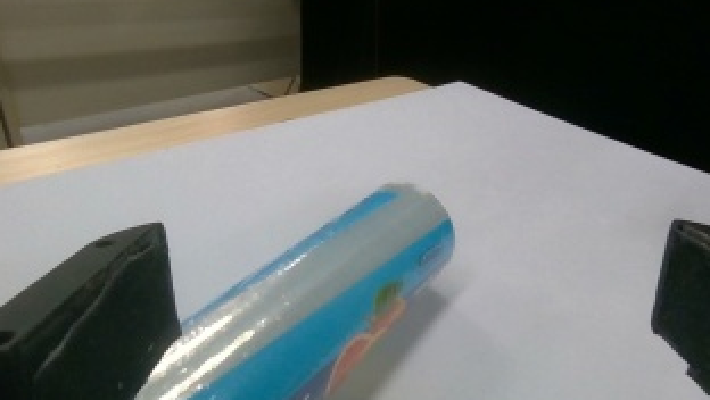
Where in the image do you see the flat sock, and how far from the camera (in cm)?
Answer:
I don't see any flat sock in this image.
